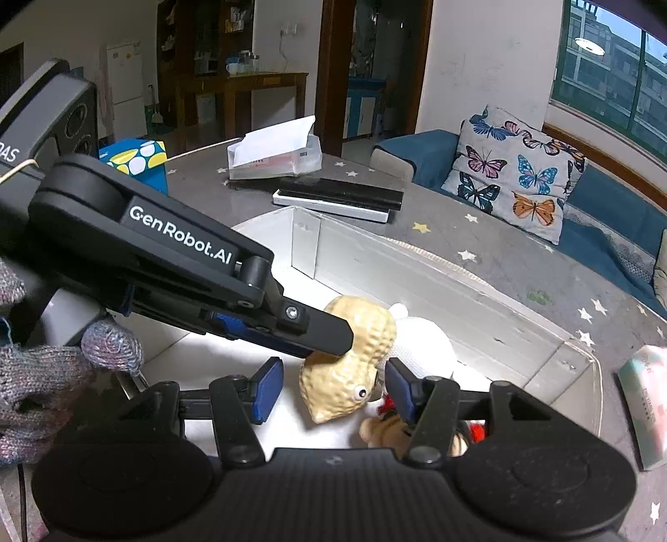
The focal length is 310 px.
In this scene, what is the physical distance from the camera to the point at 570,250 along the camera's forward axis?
104.6 cm

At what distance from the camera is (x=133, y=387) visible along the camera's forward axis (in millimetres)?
121

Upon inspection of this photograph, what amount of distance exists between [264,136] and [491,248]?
348mm

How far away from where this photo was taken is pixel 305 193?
1.249 ft

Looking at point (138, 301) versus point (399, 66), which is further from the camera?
point (399, 66)

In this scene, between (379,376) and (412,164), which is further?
(412,164)

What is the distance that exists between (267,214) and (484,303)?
7.07 inches

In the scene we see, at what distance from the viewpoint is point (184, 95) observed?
1.985 meters

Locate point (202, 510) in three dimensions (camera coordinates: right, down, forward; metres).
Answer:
(-0.022, 0.036, 0.037)

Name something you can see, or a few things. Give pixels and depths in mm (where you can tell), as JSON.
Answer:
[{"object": "tissue box", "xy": [274, 160], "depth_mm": 380}, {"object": "white box", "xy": [492, 316], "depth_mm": 192}, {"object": "soft pack", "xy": [643, 395]}]

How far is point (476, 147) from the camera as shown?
49.40 inches

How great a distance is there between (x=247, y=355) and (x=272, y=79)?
2.201 meters

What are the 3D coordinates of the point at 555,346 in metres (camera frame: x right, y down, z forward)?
(0.148, 0.039, 0.167)

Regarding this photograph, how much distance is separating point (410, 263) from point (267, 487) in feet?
0.627

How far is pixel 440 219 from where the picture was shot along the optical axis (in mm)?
408

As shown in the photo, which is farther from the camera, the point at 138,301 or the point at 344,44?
the point at 344,44

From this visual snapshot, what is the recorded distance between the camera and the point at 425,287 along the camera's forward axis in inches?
8.56

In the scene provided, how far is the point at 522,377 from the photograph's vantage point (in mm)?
192
